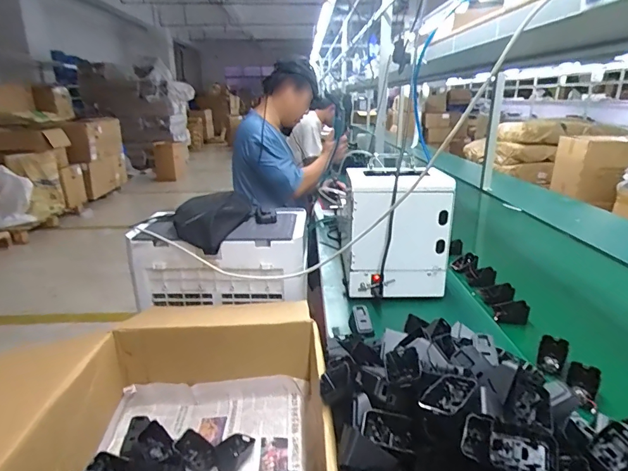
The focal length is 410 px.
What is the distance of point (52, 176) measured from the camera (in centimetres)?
203.5

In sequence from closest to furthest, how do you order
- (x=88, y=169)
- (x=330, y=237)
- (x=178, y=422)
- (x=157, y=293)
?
(x=178, y=422)
(x=157, y=293)
(x=330, y=237)
(x=88, y=169)

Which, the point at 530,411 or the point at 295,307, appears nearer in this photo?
the point at 530,411

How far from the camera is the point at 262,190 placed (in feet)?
5.243

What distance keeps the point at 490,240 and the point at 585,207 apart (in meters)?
0.450

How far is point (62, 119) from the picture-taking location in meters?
2.031

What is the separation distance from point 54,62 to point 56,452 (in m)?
1.851

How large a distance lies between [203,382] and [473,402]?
493mm

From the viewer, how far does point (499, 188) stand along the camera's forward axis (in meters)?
2.105

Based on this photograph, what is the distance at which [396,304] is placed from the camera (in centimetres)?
96.6

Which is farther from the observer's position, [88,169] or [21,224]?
[88,169]

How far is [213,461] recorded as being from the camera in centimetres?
65.5

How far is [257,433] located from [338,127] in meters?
1.303

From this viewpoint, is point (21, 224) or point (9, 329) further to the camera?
point (21, 224)

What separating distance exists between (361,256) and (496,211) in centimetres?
142.0

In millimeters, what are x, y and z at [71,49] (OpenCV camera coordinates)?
(-1134, -873, 1941)

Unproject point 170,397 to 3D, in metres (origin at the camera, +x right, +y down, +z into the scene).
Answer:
(-0.264, 0.298, 0.762)

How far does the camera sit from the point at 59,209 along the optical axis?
7.211ft

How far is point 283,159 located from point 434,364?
1.139 meters

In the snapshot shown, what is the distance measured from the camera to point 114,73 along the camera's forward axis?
2.246 m

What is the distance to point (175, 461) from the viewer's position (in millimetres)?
606

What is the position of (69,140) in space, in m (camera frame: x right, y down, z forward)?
(-1.216, -0.474, 2.060)

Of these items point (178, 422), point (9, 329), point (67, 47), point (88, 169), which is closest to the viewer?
point (178, 422)
